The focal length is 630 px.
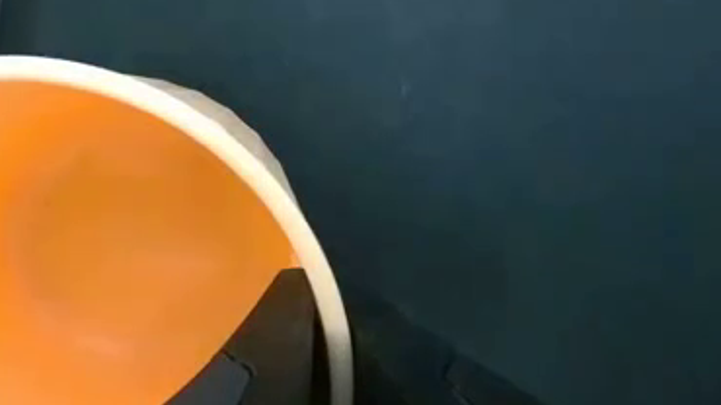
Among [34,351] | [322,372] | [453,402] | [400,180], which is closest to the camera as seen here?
[453,402]

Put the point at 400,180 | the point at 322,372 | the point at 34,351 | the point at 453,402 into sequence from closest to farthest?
the point at 453,402 < the point at 322,372 < the point at 34,351 < the point at 400,180

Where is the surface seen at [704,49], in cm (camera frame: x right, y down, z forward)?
(9.9, -4.5, 20.0)

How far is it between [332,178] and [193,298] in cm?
5.7

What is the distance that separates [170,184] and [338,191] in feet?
0.18

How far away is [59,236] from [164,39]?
0.221 feet

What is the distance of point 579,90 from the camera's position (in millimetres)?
197

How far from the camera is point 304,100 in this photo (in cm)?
18.6

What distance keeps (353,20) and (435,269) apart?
3.07 inches

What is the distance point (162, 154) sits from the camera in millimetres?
146

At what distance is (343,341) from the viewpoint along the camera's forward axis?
3.43 inches

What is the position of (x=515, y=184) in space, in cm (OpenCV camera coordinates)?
(4.5, -0.6, 19.6)

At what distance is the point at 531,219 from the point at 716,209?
5.5 cm

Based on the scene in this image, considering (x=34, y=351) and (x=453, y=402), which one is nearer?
(x=453, y=402)

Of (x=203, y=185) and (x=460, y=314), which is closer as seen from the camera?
(x=203, y=185)

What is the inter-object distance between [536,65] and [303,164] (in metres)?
0.07

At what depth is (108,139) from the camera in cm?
13.9

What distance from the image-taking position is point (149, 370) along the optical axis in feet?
0.49

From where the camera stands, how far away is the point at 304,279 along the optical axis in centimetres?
10.1

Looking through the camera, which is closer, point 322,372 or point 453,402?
point 453,402

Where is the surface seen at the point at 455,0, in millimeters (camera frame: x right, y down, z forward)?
(27, -59, 189)

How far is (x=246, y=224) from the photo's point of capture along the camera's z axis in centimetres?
15.4

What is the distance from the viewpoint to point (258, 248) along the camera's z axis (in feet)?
0.51
